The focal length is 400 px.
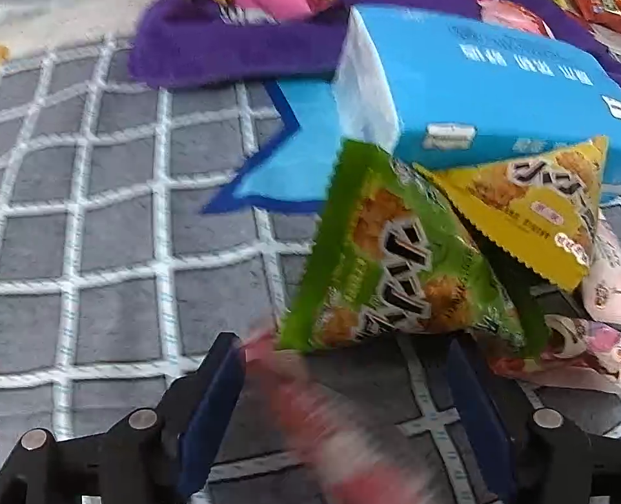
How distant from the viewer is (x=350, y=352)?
135mm

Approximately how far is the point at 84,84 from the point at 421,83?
185mm

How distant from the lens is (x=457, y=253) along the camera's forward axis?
0.342 ft

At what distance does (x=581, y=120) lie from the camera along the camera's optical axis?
0.438 ft

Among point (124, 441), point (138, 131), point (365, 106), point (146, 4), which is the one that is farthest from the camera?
point (146, 4)

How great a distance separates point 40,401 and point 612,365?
0.21 meters

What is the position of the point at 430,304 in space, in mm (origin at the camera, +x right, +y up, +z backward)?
(33, -15, -108)

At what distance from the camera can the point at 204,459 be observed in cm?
7.7

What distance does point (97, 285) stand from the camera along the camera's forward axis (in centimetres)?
13.9

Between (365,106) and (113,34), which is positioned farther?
(113,34)

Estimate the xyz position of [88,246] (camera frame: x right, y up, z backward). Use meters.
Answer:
(-0.092, 0.002, -0.146)

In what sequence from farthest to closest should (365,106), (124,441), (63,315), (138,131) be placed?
(138,131) > (365,106) > (63,315) > (124,441)

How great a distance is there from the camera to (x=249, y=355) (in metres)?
0.13

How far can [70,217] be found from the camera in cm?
15.1

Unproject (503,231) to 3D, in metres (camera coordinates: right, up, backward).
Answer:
(0.056, 0.006, -0.106)

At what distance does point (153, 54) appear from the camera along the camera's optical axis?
17.7 centimetres

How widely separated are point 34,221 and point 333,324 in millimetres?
140

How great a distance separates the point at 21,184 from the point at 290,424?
0.17 meters

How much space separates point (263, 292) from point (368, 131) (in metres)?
0.07

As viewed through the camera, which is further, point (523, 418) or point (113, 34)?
point (113, 34)

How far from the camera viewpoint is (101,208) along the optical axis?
0.510 feet

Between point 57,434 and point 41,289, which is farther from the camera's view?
point 41,289

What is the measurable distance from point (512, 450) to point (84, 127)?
0.718 feet
